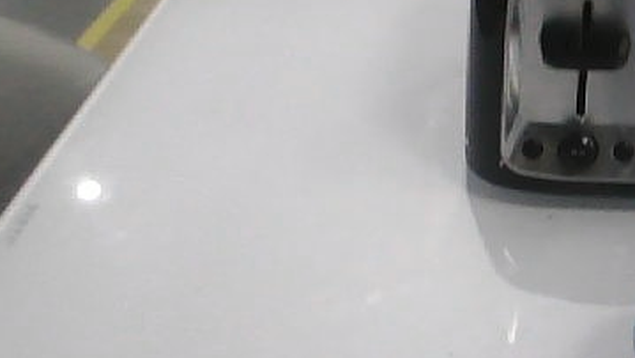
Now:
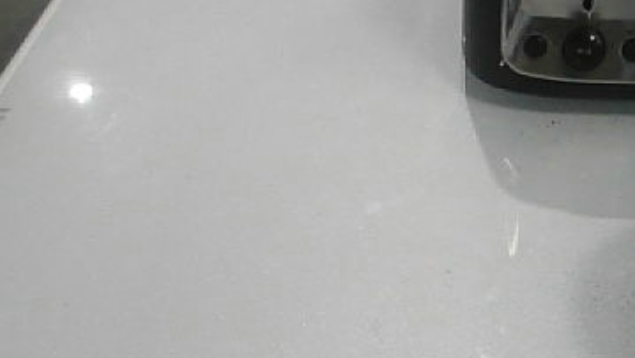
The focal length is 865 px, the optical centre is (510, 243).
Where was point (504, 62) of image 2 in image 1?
[504, 163]
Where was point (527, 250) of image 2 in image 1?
[526, 336]
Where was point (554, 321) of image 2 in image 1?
out of view
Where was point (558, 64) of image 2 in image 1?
[553, 164]
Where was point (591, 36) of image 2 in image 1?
[584, 139]
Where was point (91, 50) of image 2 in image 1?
[117, 152]
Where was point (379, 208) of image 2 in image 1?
[386, 296]
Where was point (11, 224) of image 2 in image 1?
[37, 312]
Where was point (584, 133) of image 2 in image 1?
[579, 228]
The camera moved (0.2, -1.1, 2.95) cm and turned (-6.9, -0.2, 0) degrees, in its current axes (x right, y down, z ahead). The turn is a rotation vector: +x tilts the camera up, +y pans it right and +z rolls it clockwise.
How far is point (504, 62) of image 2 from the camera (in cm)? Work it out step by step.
Same point in image 1: (504, 163)
Lens distortion: small
Without the rotation = (504, 163) rotated by (6.9, 0.2, 0) degrees = (507, 56)
Disparity in y = 56 − 62 = -6 px, too small to triangulate
Depth ≈ 54.1 cm
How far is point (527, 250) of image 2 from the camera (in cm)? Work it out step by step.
Same point in image 1: (526, 336)
Lens distortion: small
Without the rotation = (526, 336) rotated by (6.9, 0.2, 0) degrees = (529, 231)
Disparity in y = 231 − 250 = -19 px
Pixels from centre = 231 − 243 = -12 px
Depth = (focal length × move down − pixels from centre × move ahead) ÷ disparity = (865 × (-1.1) − (-12) × 2.95) ÷ (-19) = (-951.5 − (-35.4)) ÷ (-19) = -916.1 ÷ (-19) = 48.2 cm
